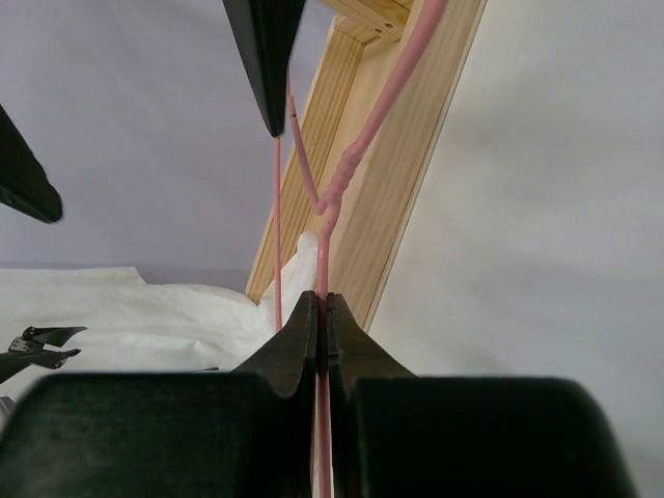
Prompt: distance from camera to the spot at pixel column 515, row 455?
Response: approximately 3.0 cm

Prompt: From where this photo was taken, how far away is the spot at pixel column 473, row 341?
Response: approximately 24.0 cm

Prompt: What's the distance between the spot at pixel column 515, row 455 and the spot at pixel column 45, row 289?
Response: approximately 56.1 cm

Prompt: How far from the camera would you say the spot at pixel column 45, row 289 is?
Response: approximately 46.8 cm

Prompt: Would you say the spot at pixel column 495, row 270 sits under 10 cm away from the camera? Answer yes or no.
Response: no

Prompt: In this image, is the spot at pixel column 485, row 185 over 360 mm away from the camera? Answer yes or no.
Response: no

